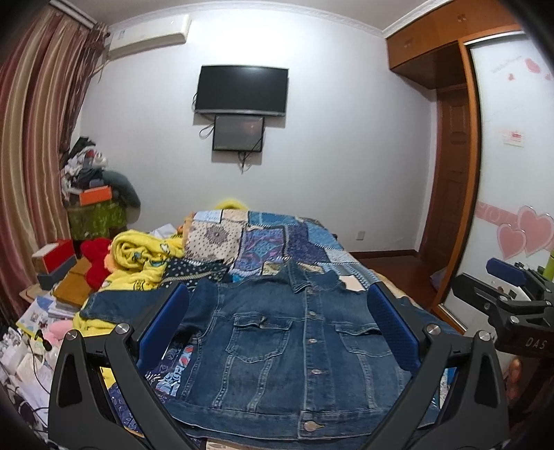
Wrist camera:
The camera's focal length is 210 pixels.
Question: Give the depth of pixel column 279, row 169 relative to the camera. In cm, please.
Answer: ~172 cm

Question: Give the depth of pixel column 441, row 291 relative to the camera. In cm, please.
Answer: ~109 cm

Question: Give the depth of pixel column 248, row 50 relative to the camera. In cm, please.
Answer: ~136 cm

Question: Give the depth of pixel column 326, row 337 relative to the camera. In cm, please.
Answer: ~38 cm

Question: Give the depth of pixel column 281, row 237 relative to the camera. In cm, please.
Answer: ~90 cm

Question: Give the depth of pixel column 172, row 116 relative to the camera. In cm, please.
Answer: ~144 cm

